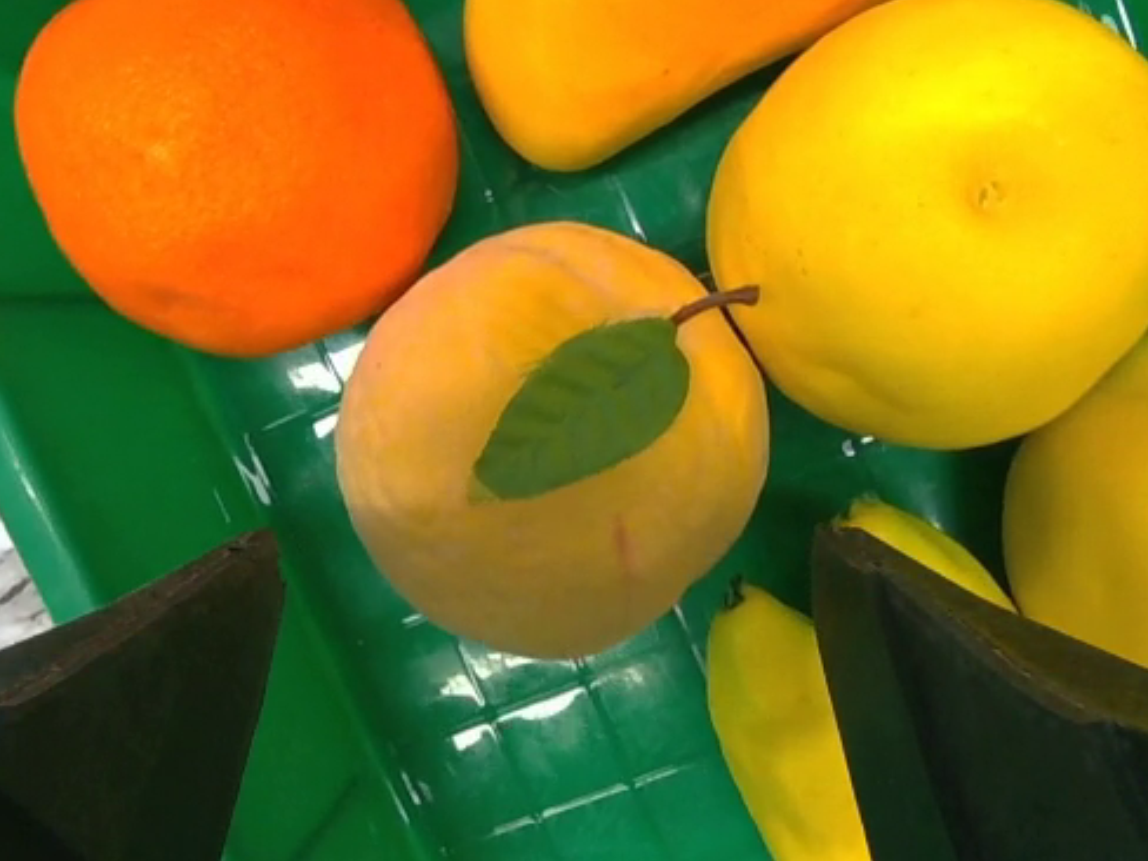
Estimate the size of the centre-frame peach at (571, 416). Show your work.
Real size ≈ 7.1 cm
Endpoints: (398, 591), (702, 286)
Size in pixels = √((702 − 398)² + (591 − 286)²) = 431 px
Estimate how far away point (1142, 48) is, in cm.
18.6
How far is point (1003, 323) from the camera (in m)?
0.131
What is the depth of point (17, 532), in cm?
16.3
